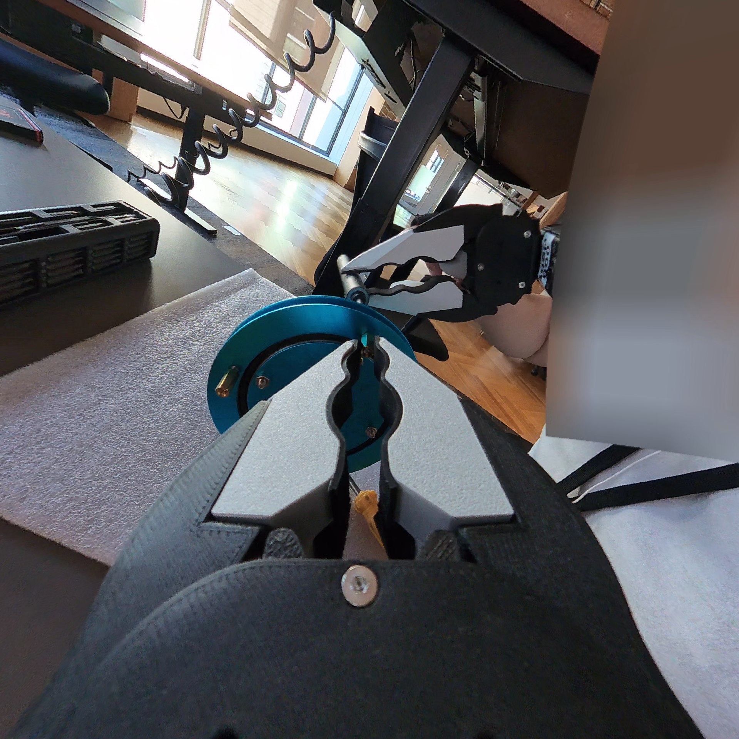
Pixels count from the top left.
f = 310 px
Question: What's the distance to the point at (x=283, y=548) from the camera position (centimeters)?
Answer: It's roughly 5.8 cm from the lens.

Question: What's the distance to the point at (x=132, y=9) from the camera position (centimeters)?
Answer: It's roughly 231.4 cm from the lens.

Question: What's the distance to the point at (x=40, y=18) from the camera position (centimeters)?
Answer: It's roughly 83.9 cm from the lens.

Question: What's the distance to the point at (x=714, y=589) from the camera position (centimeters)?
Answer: It's roughly 18.5 cm from the lens.

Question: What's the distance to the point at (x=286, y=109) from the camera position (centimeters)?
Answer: It's roughly 474.1 cm from the lens.

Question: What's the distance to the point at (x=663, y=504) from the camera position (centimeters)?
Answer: It's roughly 22.5 cm from the lens.

